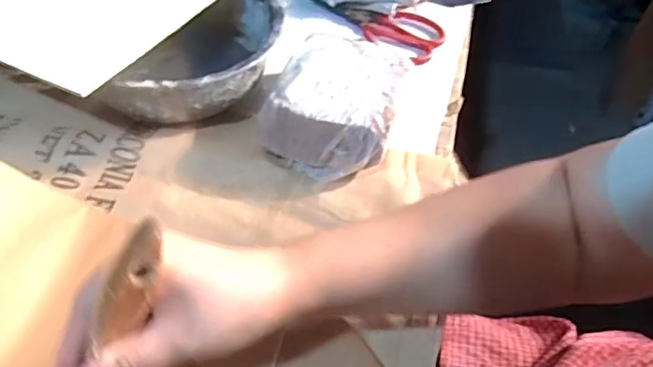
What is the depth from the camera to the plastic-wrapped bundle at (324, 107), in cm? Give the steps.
Opposite edges: (362, 39), (319, 181)
True size parallel to the image plane ≈ 14.3 cm
Size in pixels = sqrt((362 - 319)^2 + (181 - 39)^2) = 148 px
Focal length ≈ 540 px
Depth = focal length * true size / size in pixels = 540 * 14.3 / 148 = 52.2 cm
